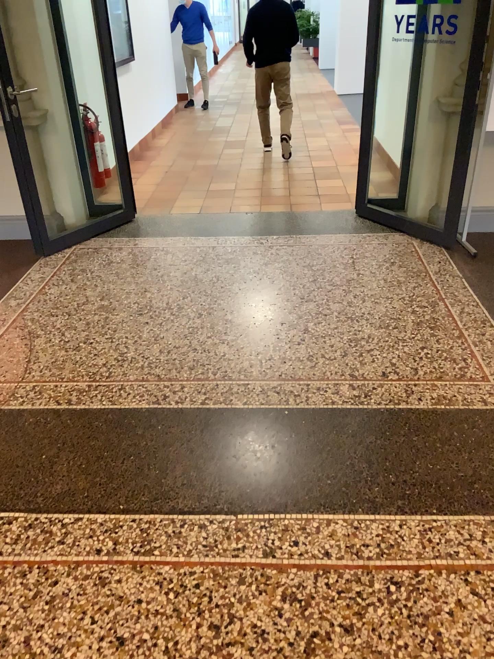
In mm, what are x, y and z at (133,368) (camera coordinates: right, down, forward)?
(-526, 215, 2570)

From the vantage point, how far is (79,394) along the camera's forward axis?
2412 mm

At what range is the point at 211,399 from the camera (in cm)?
235

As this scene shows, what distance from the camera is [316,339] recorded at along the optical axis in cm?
274

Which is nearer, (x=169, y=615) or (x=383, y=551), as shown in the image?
(x=169, y=615)

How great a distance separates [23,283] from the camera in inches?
137

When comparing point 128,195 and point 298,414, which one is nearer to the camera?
point 298,414

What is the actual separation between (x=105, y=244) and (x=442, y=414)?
273 cm

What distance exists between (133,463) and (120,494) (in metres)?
0.16

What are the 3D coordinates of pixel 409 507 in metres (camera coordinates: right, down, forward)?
(0.54, 0.61, 1.79)

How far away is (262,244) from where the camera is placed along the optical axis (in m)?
3.89

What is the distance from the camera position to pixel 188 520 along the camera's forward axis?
1760mm

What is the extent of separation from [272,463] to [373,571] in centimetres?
53

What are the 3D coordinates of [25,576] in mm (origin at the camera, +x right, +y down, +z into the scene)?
(-653, 754, 1624)

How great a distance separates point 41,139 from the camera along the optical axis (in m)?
3.88

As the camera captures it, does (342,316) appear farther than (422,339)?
Yes

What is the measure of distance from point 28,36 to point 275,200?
7.12ft

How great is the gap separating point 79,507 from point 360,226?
3019 mm

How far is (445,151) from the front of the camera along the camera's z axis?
3.74 meters

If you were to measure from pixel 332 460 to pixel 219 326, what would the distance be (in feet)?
3.64

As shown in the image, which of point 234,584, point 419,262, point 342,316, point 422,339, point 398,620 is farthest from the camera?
point 419,262

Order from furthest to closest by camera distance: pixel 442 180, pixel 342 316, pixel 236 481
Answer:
1. pixel 442 180
2. pixel 342 316
3. pixel 236 481

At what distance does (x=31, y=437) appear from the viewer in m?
2.17
